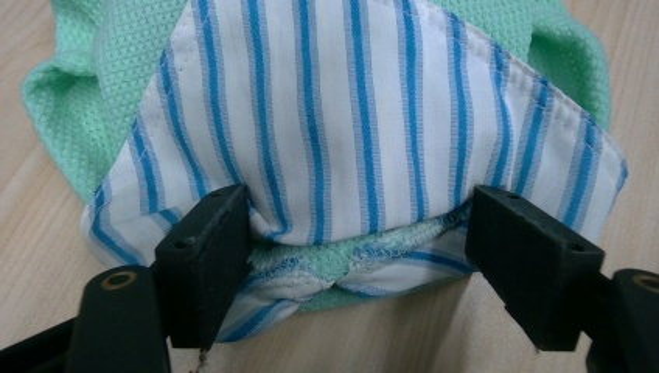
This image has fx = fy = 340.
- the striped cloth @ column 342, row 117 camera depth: 3.2 inches
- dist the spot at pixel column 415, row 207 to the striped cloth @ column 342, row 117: 1.2 inches
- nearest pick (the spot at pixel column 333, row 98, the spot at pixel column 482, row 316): the spot at pixel column 333, row 98
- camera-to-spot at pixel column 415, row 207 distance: 3.4 inches
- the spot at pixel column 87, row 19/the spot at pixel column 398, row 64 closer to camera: the spot at pixel column 398, row 64
